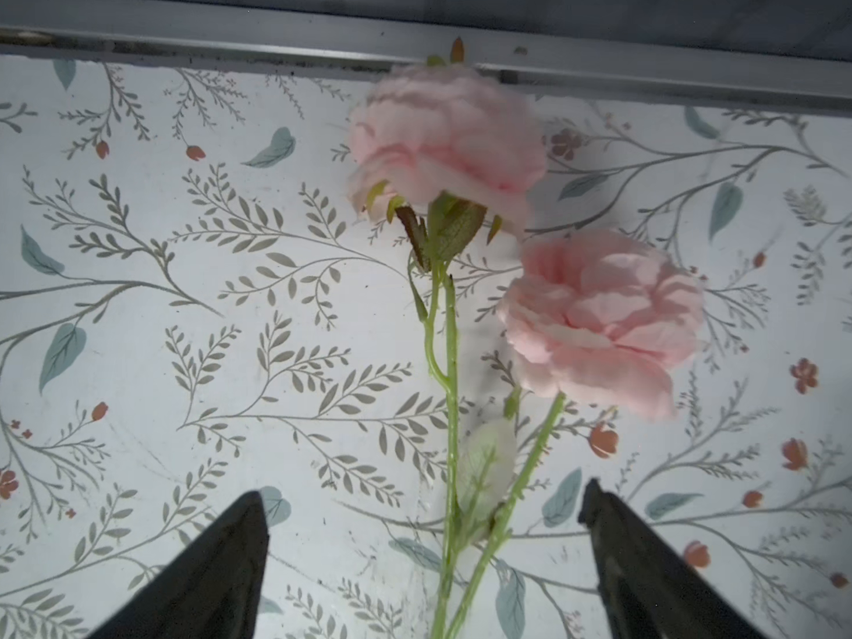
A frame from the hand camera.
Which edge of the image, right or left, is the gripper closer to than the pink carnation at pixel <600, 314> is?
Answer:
left
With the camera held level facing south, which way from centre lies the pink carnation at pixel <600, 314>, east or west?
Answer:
west
